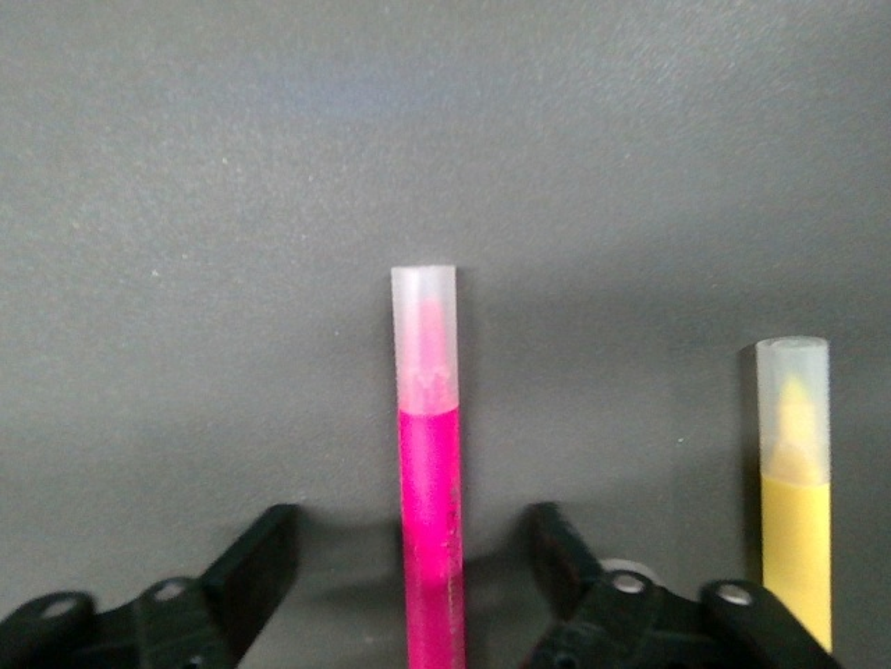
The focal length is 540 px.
Operator: Point to the pink marker, then give the depth in inches. Not visible? Then just say "none".
Robot: x=428, y=474, 5.3 inches
